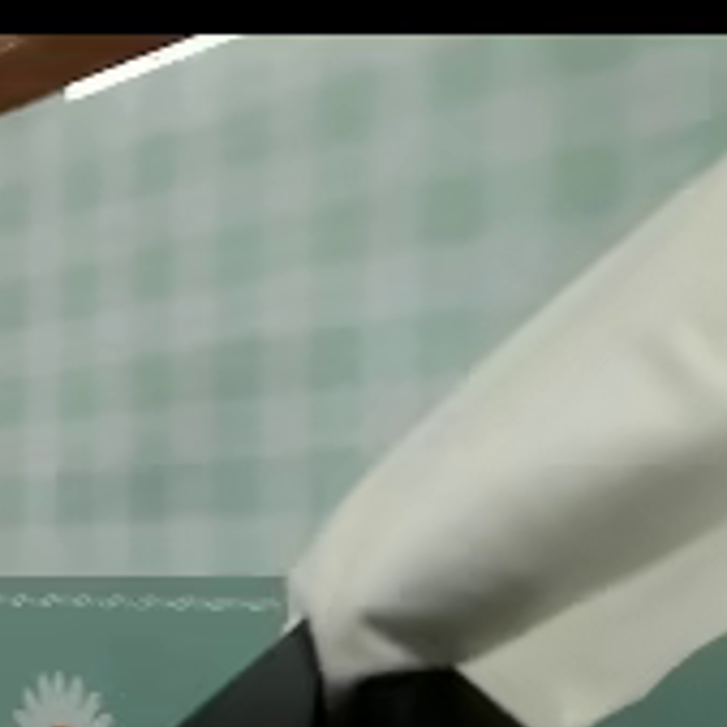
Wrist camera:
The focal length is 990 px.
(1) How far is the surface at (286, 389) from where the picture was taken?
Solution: 26 in
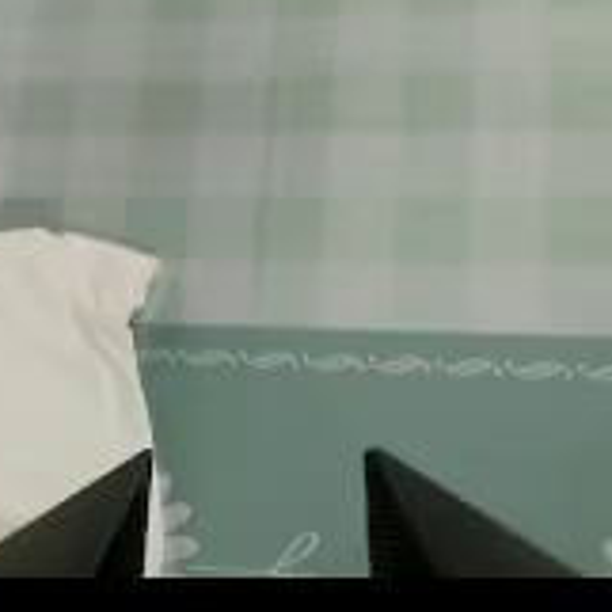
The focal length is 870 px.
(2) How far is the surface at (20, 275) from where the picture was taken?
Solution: 20 in
